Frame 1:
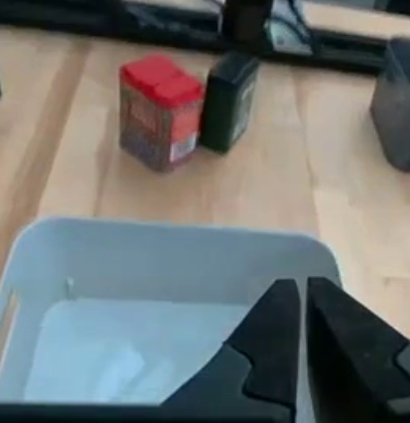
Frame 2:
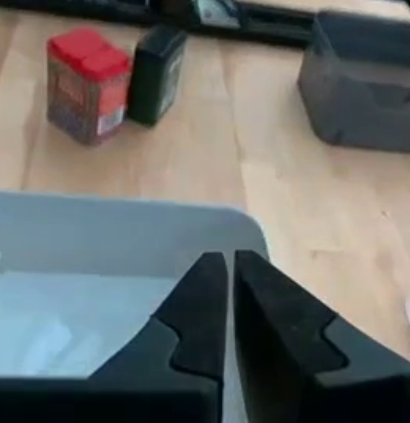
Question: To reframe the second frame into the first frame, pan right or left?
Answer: Left

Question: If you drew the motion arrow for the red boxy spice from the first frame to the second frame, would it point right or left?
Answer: Left

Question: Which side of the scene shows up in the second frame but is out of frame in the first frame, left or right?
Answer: Right

